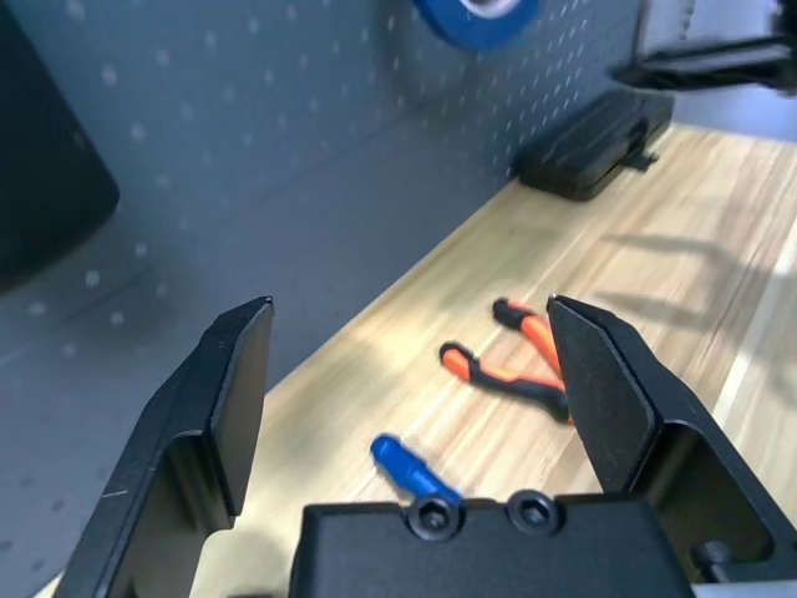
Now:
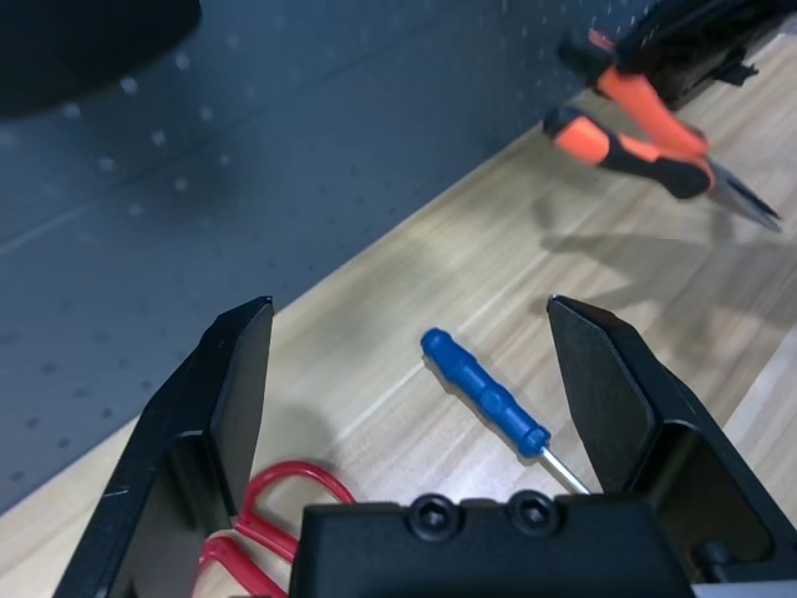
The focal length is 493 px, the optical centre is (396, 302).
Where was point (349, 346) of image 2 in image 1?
[301, 458]
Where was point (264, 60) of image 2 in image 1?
[197, 196]
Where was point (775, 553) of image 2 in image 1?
on the gripper
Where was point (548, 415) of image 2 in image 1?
hidden
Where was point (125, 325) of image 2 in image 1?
[58, 467]
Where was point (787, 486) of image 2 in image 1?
hidden
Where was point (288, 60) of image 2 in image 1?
[220, 194]
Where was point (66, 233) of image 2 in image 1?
out of view
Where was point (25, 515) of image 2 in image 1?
out of view
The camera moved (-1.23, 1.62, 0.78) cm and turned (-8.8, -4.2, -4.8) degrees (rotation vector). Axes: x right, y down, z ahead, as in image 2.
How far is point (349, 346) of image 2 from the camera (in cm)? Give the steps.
Same point in image 1: (301, 458)
Lens distortion: small
Without the rotation = (301, 458) rotated by (8.8, 4.2, 4.8) degrees = (332, 370)
Shift in y = 370 - 346 = 24 px
Pixels from centre = 370 - 302 = 68 px
Depth = (focal length × move down - pixels from centre × move ahead) / shift = (493 × 1.62 - 68 × 0.78) / 24 = (798.66 - 53.04) / 24 = 745.62 / 24 = 31.1 cm
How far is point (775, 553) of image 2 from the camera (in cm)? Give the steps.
Same point in image 1: it moves with the camera, so can't triangulate
Depth ≈ 5.8 cm
